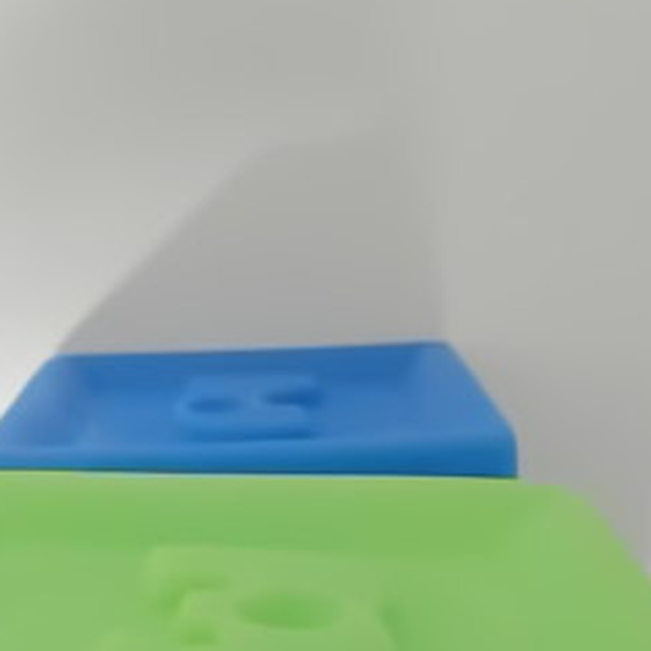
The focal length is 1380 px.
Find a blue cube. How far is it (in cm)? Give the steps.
Location: (388, 407)
Endpoints: (9, 409), (497, 409)
Apparent span = 497 - 9 = 488 px
Physical span ~ 5.4 cm
Distance = focal length * physical span / apparent span = 1380 * 5.4 / 488 = 15.3 cm
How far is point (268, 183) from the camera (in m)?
0.177
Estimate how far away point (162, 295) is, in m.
0.181
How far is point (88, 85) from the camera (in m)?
0.173
